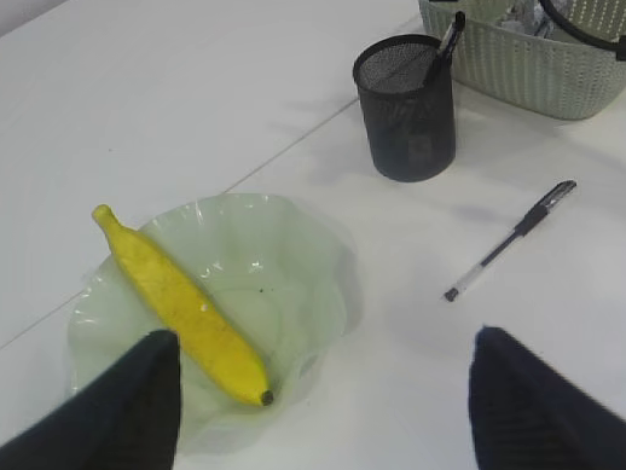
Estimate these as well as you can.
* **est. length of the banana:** 19.8 centimeters
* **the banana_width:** 3.6 centimeters
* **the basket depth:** 51.9 centimeters
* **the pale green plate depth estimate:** 51.5 centimeters
